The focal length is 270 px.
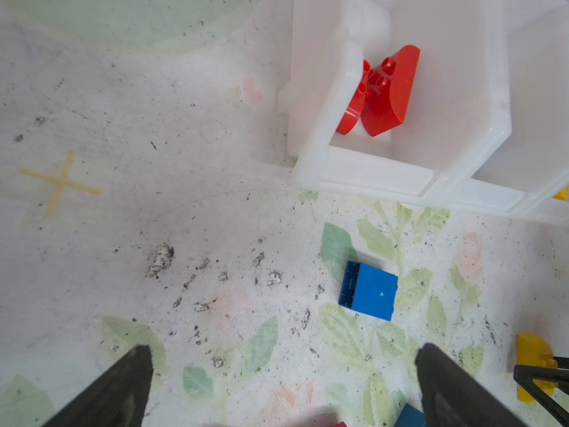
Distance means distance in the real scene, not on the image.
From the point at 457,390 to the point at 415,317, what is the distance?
0.17 m

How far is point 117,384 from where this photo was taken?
0.08 metres

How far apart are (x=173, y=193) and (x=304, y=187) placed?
74 mm

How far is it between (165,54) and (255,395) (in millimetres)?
195

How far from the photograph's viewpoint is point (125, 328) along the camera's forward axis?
0.455 feet

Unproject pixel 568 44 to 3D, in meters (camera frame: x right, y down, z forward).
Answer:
(0.239, -0.133, 0.223)

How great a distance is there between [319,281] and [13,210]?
166 millimetres

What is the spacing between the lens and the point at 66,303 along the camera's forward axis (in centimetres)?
12.9

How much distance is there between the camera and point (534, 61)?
23.7cm

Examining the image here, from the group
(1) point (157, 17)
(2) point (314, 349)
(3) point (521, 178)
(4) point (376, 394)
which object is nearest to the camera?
(1) point (157, 17)

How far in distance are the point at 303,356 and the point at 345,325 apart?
3.7cm

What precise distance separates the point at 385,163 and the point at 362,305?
91 millimetres

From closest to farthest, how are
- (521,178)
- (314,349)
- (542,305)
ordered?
(314,349)
(521,178)
(542,305)

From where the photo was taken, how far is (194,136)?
160 millimetres

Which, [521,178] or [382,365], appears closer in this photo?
[382,365]

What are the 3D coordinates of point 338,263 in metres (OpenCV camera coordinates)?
(0.039, 0.034, 0.197)

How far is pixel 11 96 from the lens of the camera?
0.13 metres

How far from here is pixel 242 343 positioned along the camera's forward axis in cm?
16.3

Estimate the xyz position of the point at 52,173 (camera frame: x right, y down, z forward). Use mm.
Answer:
(-110, -18, 130)

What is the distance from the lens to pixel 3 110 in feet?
0.41

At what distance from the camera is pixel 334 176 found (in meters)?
0.16

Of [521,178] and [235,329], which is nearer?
[235,329]

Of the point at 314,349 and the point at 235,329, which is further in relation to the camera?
the point at 314,349
